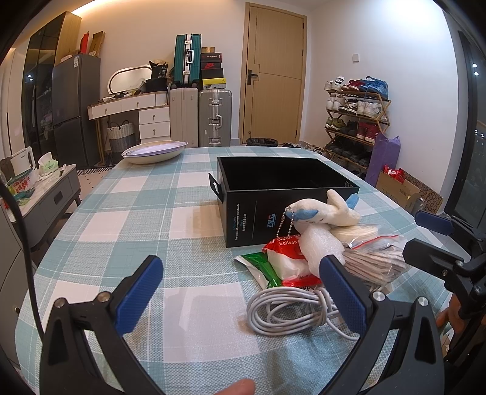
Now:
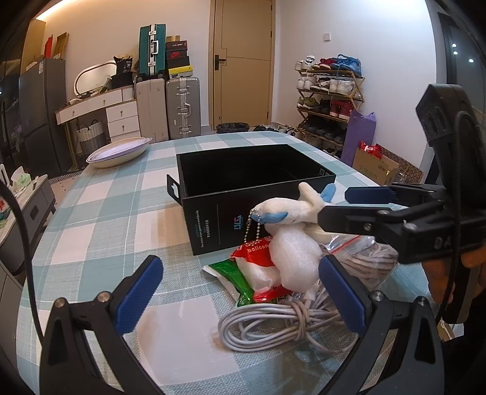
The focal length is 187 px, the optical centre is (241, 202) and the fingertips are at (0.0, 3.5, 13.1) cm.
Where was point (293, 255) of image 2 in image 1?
[321, 246]
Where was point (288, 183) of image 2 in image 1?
[318, 189]
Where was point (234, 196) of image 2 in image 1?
[272, 195]
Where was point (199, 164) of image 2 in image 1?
[237, 167]
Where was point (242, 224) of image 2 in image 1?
[274, 223]
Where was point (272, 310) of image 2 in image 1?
[299, 294]
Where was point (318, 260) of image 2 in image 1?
[340, 253]
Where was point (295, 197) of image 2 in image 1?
[324, 201]
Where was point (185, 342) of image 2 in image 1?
[211, 322]
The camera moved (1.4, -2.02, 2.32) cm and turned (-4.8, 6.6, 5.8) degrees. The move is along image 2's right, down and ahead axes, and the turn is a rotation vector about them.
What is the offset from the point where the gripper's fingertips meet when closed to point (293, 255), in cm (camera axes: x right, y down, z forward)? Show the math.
Match in image 1: (321, 246)
Lens distortion: small
With the camera's turn undone = (321, 246) rotated by (4.8, -6.6, -5.8) degrees = (299, 222)
Parallax in y = 222 − 255 = -33 px
Pixels from centre = 222 − 202 = 20 px
Depth = (focal length × move down − pixels from centre × move ahead) ÷ parallax = (187 × (-2.02) − 20 × 2.32) ÷ (-33) = (-377.74 − 46.4) ÷ (-33) = -424.14 ÷ (-33) = 12.9 cm
Right of the camera ≈ 3.7 cm
Down from the camera ≈ 3.9 cm
Offset = (right, down, depth) − fingertips = (3.7, 3.9, 12.9) − (0.0, 3.5, 13.1) = (3.7, 0.4, -0.2) cm
If I closed now, would that point be between the fingertips? maybe
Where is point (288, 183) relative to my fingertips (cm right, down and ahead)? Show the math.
Match in image 1: (318, 189)
Lens distortion: small
With the camera's turn undone = (318, 189) rotated by (4.8, -6.6, -5.8) degrees = (292, 167)
Parallax in y = 167 − 183 = -16 px
Pixels from centre = 167 − 202 = -35 px
Depth = (focal length × move down − pixels from centre × move ahead) ÷ parallax = (187 × (-2.02) − (-35) × 2.32) ÷ (-16) = (-377.74 − (-81.2)) ÷ (-16) = -296.54 ÷ (-16) = 18.5 cm
Right of the camera = (x − centre x) × depth ÷ focal length = (288 − 241) × 18.5 ÷ 187 = 4.6 cm
Down from the camera = (y − centre y) × depth ÷ focal length = (183 − 202) × 18.5 ÷ 187 = -1.9 cm
Offset = (right, down, depth) − fingertips = (4.6, -1.9, 18.5) − (0.0, 3.5, 13.1) = (4.6, -5.4, 5.4) cm
If I closed now, would that point be between the fingertips? no
